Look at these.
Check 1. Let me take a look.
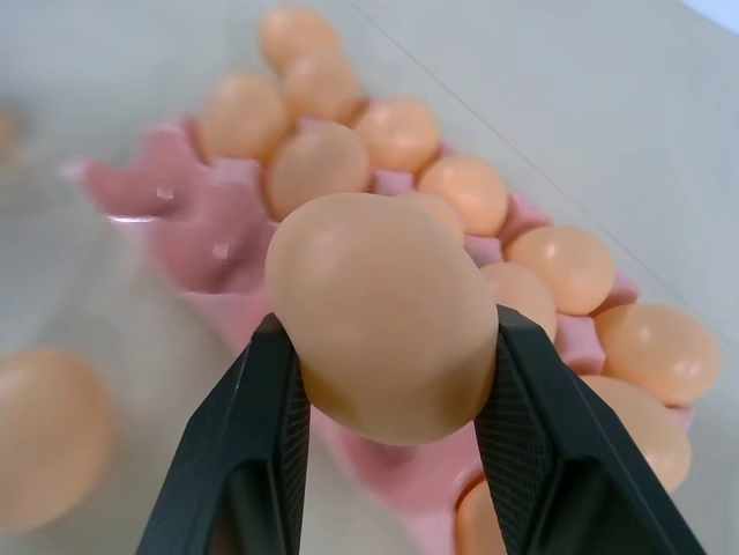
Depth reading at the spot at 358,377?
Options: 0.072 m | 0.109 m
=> 0.072 m
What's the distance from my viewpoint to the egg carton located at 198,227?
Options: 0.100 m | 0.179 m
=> 0.179 m
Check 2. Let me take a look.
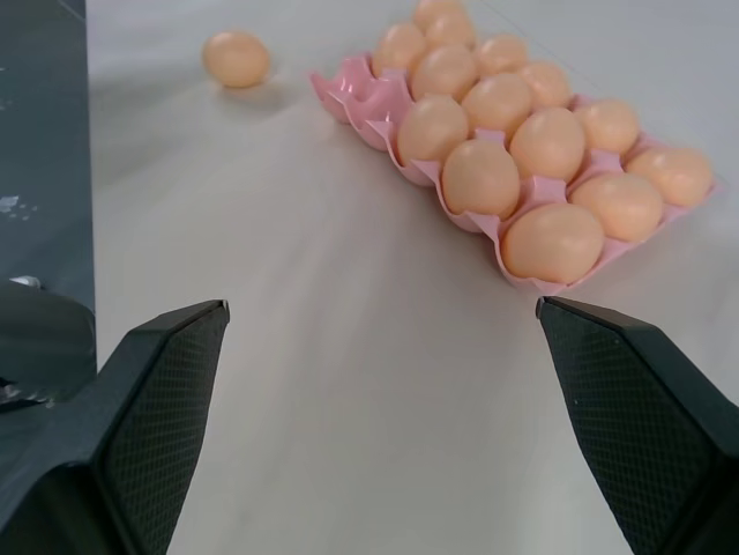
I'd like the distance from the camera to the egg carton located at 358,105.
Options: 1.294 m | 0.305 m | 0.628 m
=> 0.305 m
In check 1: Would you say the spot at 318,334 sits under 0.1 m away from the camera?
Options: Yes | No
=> Yes
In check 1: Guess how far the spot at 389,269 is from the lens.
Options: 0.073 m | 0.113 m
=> 0.073 m
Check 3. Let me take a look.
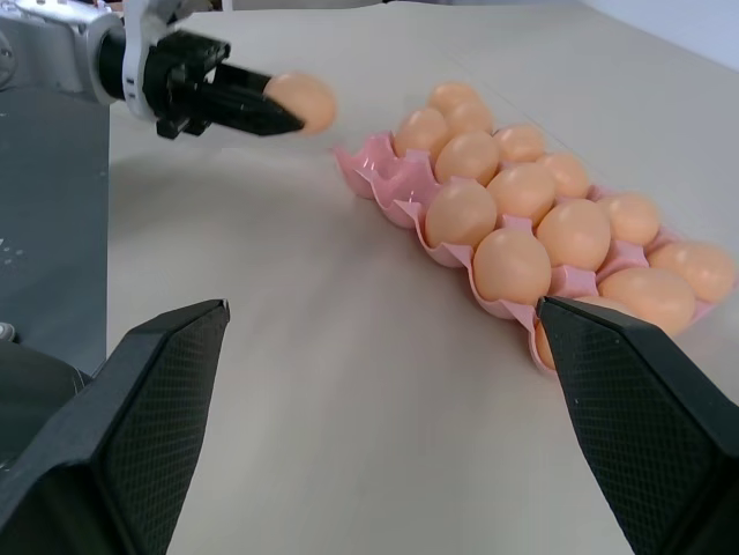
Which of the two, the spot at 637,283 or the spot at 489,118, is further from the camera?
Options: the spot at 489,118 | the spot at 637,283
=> the spot at 489,118
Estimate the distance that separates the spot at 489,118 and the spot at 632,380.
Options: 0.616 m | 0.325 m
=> 0.325 m
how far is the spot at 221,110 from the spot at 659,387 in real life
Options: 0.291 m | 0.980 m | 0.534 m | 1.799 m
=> 0.291 m
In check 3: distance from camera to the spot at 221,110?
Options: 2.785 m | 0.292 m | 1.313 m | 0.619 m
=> 0.292 m
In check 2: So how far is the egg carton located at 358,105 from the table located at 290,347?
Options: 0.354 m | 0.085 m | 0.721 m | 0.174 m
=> 0.174 m
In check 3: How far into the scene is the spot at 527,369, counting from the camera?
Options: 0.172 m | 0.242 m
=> 0.242 m
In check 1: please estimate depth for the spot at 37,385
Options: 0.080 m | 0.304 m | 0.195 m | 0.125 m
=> 0.125 m
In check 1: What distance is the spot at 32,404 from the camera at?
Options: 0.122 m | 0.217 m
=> 0.122 m
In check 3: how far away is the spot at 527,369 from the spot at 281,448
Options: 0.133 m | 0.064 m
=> 0.133 m
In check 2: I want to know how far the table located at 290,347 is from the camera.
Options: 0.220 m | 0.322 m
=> 0.220 m
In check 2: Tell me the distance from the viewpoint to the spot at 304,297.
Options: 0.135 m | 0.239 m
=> 0.239 m
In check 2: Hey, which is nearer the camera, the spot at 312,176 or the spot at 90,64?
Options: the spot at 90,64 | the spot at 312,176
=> the spot at 312,176
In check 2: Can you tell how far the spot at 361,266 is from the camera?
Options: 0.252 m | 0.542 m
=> 0.252 m
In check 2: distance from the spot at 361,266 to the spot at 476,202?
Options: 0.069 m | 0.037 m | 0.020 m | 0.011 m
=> 0.069 m
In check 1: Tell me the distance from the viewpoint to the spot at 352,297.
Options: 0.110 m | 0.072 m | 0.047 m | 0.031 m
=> 0.072 m
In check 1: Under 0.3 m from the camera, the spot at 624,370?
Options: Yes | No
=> Yes
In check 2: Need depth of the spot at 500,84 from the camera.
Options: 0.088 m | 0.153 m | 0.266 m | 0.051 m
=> 0.266 m
